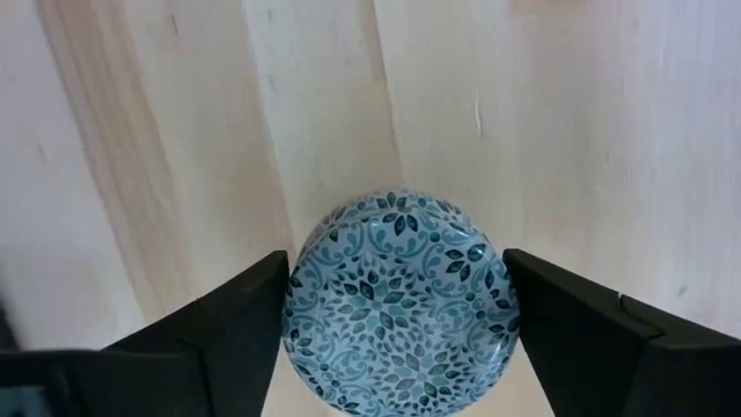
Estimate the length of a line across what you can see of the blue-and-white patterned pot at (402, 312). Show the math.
Real span ≈ 5.6 cm
Edges: (285, 304), (516, 304)
Span in the image = 516 - 285 = 231 px
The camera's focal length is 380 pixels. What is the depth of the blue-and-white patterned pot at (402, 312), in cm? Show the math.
Depth = focal length * real span / span in the image = 380 * 5.6 / 231 = 9.2 cm
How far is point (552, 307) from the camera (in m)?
0.081
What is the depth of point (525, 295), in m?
0.092
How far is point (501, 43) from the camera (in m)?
0.125
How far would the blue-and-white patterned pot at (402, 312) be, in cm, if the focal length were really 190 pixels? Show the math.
Depth = focal length * real span / span in the image = 190 * 5.6 / 231 = 4.6 cm
